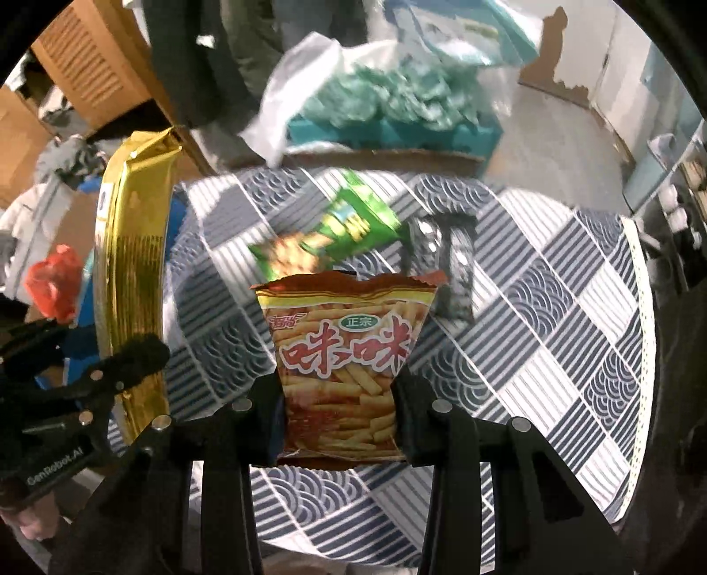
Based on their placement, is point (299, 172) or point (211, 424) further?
point (299, 172)

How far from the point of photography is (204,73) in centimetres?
36.9

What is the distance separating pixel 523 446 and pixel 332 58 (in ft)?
1.661

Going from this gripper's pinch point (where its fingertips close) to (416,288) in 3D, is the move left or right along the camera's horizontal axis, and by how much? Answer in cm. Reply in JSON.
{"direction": "right", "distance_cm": 2.7}

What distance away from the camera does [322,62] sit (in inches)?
13.16

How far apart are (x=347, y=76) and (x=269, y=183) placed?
205 millimetres

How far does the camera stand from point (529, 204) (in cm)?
24.6

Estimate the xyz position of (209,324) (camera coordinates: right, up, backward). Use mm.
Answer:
(-138, -40, -257)

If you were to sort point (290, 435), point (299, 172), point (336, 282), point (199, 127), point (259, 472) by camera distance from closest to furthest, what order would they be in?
1. point (290, 435)
2. point (336, 282)
3. point (259, 472)
4. point (299, 172)
5. point (199, 127)

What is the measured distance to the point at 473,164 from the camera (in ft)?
1.289

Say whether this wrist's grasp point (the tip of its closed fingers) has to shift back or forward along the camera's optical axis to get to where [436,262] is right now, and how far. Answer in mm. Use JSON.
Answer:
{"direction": "forward", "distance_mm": 94}

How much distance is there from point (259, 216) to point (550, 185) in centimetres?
93.6

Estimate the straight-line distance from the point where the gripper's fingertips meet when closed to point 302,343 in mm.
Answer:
40

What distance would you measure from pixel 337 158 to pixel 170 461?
444 mm

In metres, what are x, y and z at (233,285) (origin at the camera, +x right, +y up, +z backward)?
(-0.114, 0.001, -0.272)

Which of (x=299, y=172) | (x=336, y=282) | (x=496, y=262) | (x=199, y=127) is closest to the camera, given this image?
(x=336, y=282)

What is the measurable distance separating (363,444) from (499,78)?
38.9 centimetres

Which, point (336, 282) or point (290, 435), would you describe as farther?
point (336, 282)

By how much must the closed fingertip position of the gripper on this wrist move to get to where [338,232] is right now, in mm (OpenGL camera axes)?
(-5, 81, -95)

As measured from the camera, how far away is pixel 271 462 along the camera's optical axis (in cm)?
6.4

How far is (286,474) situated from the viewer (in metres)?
0.200

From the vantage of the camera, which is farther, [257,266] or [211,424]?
[257,266]

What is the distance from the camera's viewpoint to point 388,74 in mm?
305

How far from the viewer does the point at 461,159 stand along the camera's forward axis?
388 mm

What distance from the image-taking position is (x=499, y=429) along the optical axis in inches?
2.66

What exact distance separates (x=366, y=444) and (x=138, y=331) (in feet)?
0.411

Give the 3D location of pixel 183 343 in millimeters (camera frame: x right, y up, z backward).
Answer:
(-168, -60, -250)
